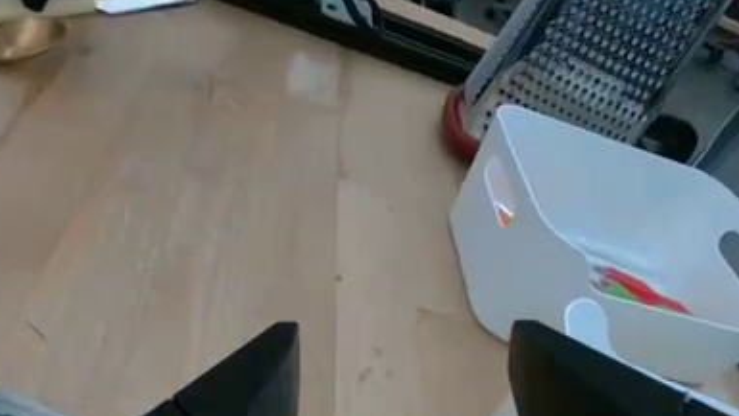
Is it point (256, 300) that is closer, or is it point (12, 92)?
point (256, 300)

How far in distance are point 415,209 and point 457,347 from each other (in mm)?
115

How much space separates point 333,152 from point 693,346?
0.845 feet

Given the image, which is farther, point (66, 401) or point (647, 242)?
point (647, 242)

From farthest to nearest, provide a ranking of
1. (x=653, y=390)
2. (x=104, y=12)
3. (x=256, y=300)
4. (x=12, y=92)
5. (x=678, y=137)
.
(x=678, y=137) → (x=104, y=12) → (x=12, y=92) → (x=256, y=300) → (x=653, y=390)

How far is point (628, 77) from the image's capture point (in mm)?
471

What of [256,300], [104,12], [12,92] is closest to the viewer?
[256,300]

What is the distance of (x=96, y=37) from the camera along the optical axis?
16.97 inches

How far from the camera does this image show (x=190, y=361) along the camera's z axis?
10.57 inches

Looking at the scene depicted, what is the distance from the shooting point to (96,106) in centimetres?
37.3

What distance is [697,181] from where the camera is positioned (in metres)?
0.456

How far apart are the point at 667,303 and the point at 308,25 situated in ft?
1.223

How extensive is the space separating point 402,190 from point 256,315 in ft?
0.557

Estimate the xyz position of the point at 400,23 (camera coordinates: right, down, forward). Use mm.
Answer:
(30, -185, 641)

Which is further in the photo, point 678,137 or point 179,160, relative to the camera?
point 678,137

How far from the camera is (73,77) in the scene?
0.386 meters

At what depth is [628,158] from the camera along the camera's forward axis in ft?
1.479

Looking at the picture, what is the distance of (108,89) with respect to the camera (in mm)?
391

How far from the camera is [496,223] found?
1.178ft

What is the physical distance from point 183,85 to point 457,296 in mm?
234

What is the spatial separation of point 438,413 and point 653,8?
32.2cm

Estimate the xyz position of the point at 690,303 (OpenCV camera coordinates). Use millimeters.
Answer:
(223, 67, 440)

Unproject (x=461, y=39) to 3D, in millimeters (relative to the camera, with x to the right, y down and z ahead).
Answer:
(97, -178, 676)
